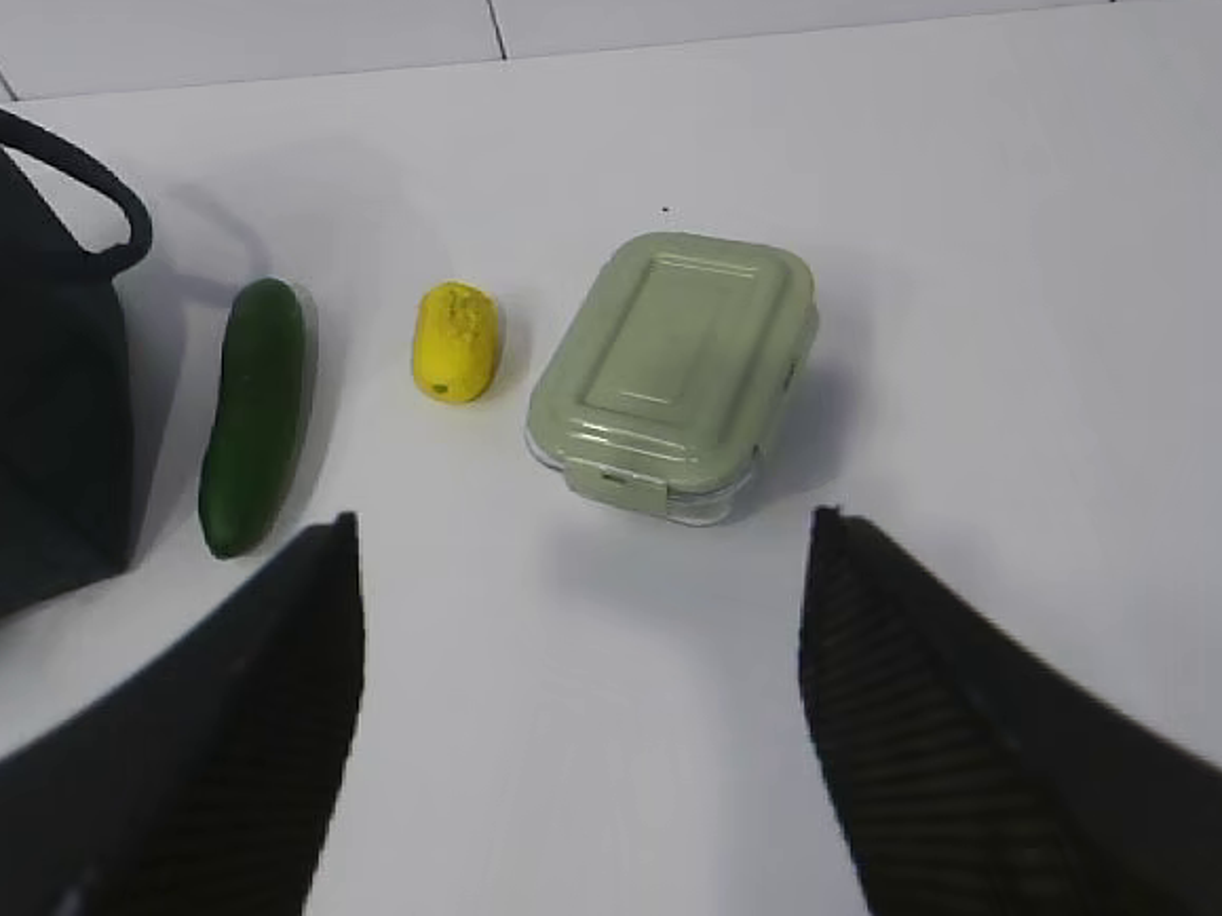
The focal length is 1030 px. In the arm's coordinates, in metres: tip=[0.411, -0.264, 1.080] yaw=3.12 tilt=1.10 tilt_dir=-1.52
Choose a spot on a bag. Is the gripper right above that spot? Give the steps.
Bag: pixel (17, 345)
Spot straight below the gripper: below the picture
Gap right in the picture ≈ -0.261 m
Gap up in the picture ≈ 0.231 m
Picture right, in the arm's axes = (cos(yaw), sin(yaw)) = (cos(3.12), sin(3.12)) = (-1.000, 0.022)
Picture up, in the arm's axes = (-sin(yaw), cos(yaw)) = (-0.022, -1.000)
Move = gap right × picture right + gap up × picture up = -0.261 × (-1.000, 0.022) + 0.231 × (-0.022, -1.000) = (0.256, -0.237) m
Target = tip + move = (0.411, -0.264) + (0.256, -0.237) = (0.667, -0.501) m
Length of the move = √(0.256² + (-0.237)²) = 0.349 m
Lined up (within 0.02 m)? 0.349 ≥ 0.02, so no
